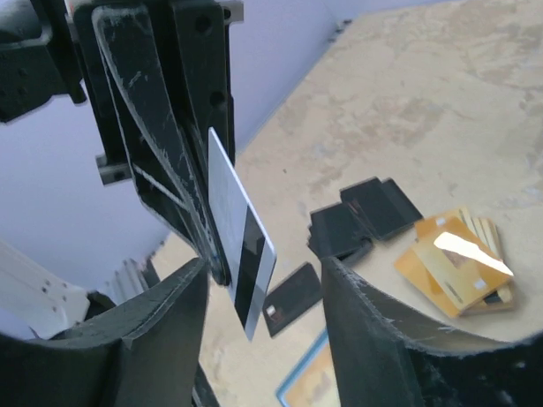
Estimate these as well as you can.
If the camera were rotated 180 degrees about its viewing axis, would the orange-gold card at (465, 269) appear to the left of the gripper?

yes

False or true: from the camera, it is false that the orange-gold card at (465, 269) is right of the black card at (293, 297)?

false

